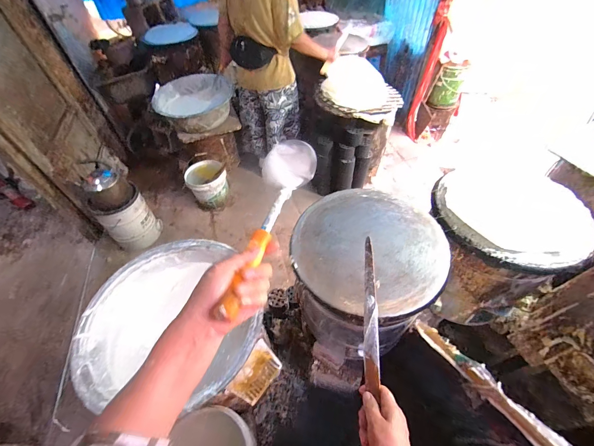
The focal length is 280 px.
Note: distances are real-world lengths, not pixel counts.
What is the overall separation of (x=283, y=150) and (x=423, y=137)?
7.661ft

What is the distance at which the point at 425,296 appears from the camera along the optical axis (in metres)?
0.600

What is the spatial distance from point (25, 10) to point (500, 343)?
2928 millimetres

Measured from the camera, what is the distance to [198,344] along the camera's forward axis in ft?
1.039

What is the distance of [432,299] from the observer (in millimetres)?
603

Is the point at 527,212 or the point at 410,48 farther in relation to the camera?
the point at 410,48

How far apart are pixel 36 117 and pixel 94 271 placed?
3.081 ft

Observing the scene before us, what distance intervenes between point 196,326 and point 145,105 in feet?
8.399

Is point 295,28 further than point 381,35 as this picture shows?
No

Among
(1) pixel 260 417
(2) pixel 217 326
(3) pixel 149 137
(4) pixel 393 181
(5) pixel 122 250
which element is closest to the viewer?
(2) pixel 217 326

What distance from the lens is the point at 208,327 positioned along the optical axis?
1.049 ft

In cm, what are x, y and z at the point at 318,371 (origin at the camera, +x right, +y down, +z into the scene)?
(7.4, 52.5, 97.2)

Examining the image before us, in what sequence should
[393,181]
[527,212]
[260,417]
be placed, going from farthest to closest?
1. [393,181]
2. [260,417]
3. [527,212]

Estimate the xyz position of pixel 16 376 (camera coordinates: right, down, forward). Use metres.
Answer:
(-1.399, 0.762, 1.369)

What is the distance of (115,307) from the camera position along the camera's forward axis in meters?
0.854

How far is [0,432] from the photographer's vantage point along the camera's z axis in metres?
1.272

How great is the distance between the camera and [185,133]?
1.755m

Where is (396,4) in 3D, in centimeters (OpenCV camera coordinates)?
(78.8, -173.3, 218.7)

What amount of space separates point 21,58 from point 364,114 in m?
1.924

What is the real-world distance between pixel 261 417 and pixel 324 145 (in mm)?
1471

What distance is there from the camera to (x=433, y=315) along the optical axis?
97.9 centimetres

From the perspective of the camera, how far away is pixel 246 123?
75.12 inches
